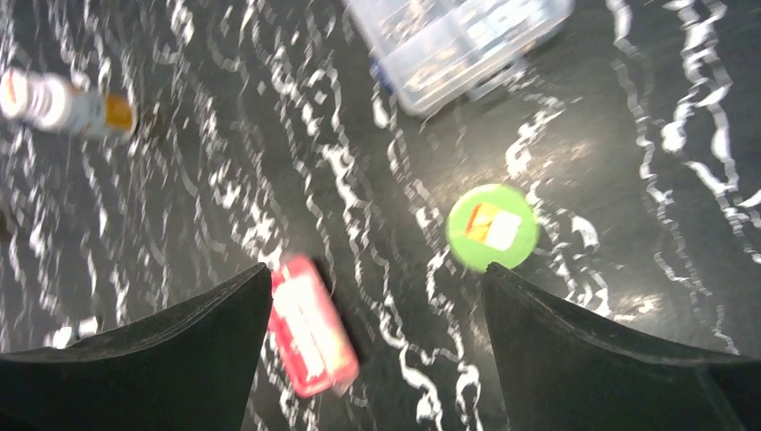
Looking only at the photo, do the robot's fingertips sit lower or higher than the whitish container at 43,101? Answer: Lower.
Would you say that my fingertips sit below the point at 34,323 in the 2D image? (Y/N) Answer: N.
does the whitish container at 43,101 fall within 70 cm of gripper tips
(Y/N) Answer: Y.
